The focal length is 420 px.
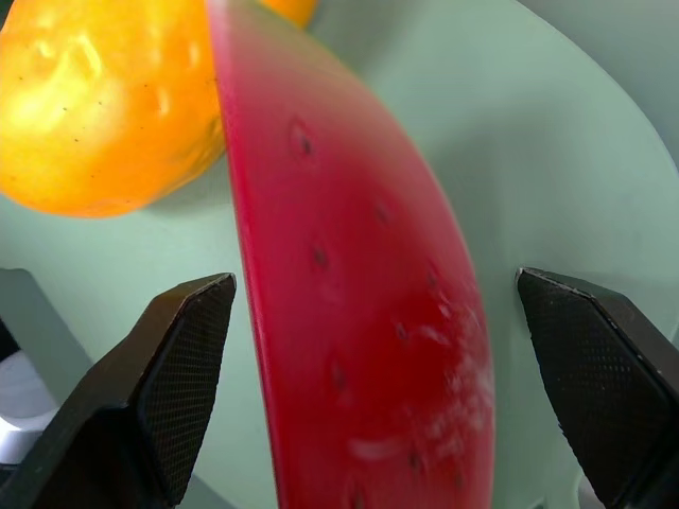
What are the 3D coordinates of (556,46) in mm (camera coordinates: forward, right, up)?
(104, 56, 52)

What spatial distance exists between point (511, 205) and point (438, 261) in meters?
0.036

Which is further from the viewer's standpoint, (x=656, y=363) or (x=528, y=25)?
(x=528, y=25)

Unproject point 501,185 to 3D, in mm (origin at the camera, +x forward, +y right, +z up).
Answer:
(105, 42, 18)

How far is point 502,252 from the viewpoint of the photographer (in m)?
0.104

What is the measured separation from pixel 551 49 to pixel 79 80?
0.109m

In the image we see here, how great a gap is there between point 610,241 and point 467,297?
0.041 m

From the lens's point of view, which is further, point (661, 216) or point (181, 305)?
point (661, 216)

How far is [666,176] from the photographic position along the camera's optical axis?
9.6 cm

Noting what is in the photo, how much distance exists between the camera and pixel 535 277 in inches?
3.69

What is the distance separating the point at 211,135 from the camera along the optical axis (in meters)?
0.096

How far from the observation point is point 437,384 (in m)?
0.076

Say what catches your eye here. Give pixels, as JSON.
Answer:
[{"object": "watermelon", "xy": [361, 318]}]

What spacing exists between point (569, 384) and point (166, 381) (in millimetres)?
73

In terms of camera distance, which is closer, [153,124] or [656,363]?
[656,363]

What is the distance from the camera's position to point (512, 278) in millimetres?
103

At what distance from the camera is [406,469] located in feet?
0.220

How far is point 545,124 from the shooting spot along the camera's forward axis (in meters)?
0.103
